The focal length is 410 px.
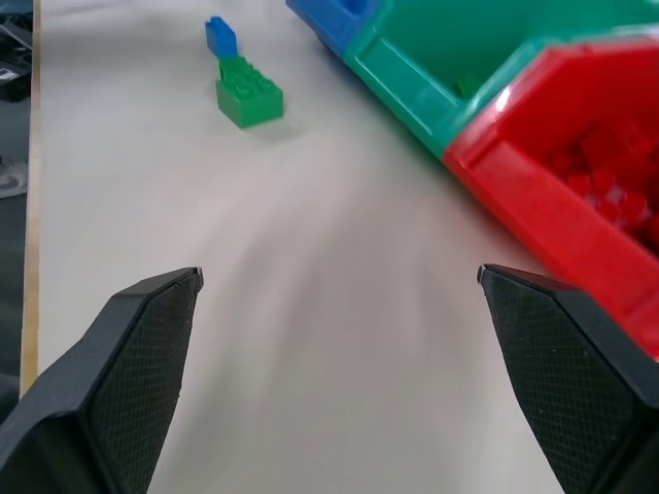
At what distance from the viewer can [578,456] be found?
0.217 feet

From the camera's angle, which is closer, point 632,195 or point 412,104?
point 632,195

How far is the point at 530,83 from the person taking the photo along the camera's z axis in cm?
18.3

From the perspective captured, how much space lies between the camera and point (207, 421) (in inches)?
5.48

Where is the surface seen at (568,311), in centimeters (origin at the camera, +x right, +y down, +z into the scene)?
(4.3, 1.2, 7.1)

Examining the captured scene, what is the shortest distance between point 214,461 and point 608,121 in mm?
242

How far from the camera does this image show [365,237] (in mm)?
205

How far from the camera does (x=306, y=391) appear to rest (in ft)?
0.493

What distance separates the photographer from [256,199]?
0.222 m

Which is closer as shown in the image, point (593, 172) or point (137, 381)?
point (137, 381)

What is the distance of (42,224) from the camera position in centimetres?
19.8

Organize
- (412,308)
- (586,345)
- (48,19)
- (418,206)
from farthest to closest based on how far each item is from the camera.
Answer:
(48,19)
(418,206)
(412,308)
(586,345)

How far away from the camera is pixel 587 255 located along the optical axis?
16.0cm

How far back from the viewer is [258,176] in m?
0.235

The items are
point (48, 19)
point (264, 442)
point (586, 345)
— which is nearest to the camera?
point (586, 345)

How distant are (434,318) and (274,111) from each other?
172 mm

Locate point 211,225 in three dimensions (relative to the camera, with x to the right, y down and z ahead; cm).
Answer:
(-5.7, -1.0, 20.5)

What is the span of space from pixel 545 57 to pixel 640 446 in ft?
0.579

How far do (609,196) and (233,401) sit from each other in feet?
0.602

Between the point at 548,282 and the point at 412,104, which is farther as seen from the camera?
the point at 412,104

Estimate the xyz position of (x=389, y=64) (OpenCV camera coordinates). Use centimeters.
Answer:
(4.0, -11.0, 24.7)

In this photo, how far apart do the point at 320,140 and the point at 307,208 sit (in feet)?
0.216

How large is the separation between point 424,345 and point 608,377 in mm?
107
